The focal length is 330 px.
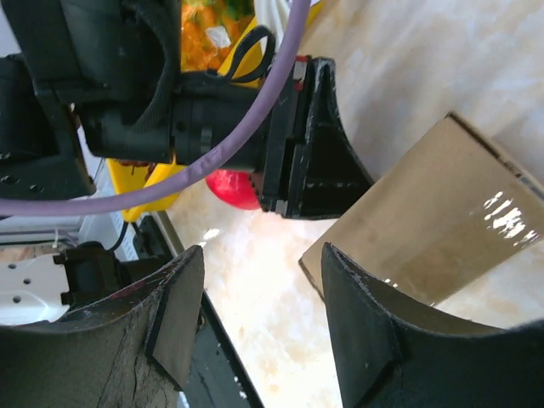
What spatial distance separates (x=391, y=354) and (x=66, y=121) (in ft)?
0.57

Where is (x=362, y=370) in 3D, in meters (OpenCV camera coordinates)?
(0.023, 0.042, 0.084)

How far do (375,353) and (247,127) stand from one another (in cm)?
10.5

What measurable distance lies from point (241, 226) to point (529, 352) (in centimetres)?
35.5

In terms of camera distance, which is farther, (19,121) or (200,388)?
(200,388)

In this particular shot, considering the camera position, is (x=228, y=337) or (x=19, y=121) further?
(x=228, y=337)

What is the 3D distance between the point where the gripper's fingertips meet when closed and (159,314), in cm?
6.8

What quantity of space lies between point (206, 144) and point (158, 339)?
0.427 feet

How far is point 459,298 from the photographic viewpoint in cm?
23.1

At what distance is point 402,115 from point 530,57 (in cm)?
8.2

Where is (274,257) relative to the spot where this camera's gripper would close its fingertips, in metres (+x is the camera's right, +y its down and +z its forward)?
(0.006, 0.033, 0.201)

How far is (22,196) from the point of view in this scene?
17.0cm

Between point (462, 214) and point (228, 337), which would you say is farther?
point (228, 337)

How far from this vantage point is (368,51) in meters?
0.28

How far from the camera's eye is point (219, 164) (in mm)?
149

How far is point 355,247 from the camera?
21.2cm

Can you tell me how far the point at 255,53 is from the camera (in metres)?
0.31

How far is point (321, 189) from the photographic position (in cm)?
22.2

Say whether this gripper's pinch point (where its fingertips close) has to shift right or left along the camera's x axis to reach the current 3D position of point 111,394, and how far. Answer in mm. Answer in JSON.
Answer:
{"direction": "left", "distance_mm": 27}

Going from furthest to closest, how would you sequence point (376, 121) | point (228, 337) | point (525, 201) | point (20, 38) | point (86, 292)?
point (228, 337), point (86, 292), point (376, 121), point (525, 201), point (20, 38)

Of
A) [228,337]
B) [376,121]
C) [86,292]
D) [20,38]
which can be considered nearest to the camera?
[20,38]

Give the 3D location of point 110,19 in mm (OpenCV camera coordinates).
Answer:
(-64, -75, 132)

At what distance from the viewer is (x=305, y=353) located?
1.060 ft

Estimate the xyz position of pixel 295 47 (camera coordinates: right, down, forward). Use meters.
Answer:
(0.009, -0.063, 0.131)

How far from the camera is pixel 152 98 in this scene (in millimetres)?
172

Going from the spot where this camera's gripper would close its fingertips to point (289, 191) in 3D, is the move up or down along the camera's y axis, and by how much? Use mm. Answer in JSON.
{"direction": "up", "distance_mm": 30}

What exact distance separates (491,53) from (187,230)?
1.251 feet
